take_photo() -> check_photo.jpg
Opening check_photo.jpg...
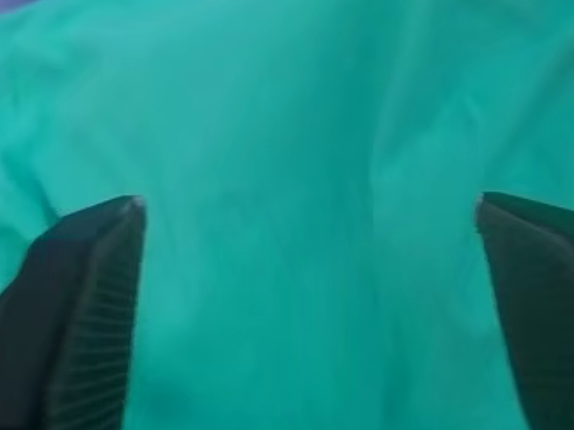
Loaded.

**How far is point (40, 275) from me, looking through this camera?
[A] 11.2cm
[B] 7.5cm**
B

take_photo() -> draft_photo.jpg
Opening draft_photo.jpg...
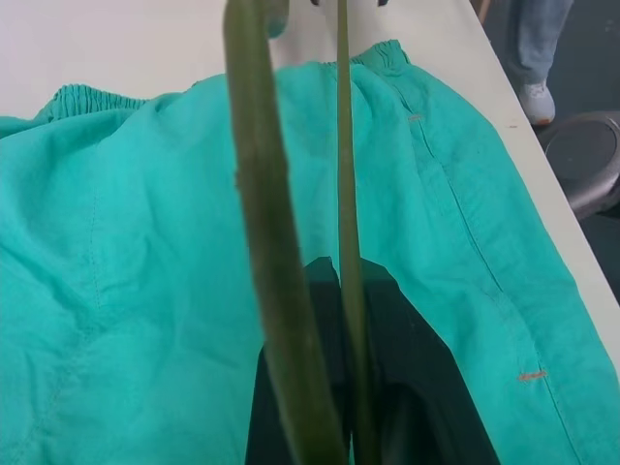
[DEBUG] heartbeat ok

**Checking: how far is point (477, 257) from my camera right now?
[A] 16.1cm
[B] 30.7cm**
A

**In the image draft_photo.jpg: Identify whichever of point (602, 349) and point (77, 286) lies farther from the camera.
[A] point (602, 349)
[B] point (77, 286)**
B

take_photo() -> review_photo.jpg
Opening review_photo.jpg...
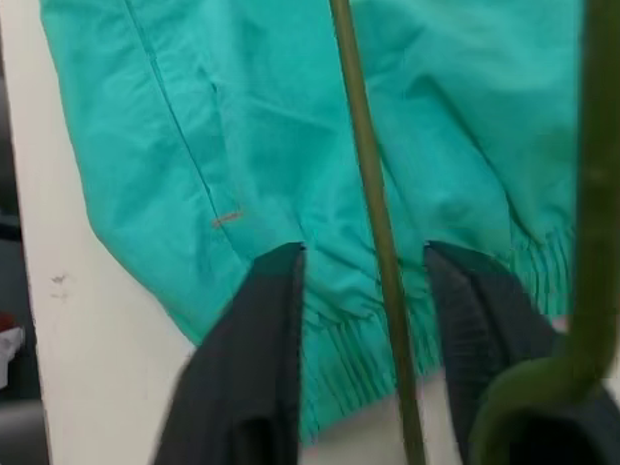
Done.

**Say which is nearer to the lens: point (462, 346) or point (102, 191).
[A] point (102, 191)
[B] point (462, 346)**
B

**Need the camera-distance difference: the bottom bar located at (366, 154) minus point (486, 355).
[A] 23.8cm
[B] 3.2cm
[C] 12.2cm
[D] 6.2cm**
D

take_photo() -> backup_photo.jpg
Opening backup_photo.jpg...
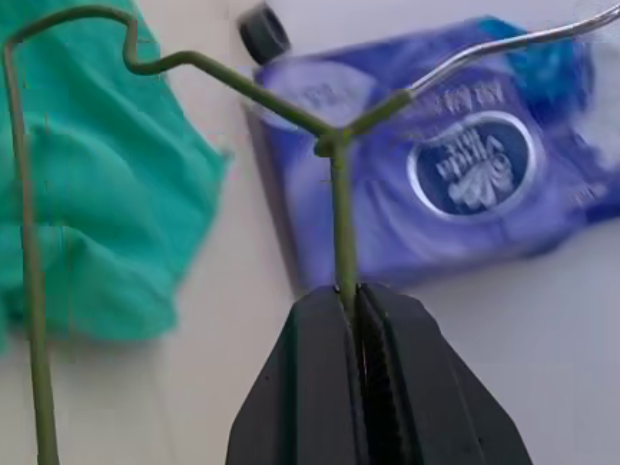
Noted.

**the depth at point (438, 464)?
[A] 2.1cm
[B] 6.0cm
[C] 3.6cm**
B

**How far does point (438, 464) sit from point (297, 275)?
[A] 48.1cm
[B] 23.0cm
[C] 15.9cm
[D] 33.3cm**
A

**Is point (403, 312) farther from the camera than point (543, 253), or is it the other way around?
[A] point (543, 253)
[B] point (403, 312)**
A

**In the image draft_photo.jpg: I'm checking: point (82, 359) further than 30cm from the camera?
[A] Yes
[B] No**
B

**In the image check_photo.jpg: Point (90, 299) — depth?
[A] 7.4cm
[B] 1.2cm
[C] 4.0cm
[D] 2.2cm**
A

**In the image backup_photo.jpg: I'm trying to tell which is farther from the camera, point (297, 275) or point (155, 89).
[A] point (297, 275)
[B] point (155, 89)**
A

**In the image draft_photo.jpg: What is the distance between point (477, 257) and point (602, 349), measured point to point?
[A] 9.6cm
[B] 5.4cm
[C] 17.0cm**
B

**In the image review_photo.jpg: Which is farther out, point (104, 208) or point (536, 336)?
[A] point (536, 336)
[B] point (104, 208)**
B

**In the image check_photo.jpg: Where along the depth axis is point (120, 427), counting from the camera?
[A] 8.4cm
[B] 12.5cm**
A

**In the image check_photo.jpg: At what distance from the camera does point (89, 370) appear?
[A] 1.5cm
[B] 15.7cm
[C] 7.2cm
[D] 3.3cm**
C

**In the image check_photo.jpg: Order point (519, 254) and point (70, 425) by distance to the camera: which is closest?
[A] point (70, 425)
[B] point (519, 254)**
A

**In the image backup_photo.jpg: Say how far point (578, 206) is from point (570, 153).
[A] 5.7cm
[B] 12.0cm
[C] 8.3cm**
A

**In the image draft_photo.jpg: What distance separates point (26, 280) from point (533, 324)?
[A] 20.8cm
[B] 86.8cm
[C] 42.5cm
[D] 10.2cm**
A

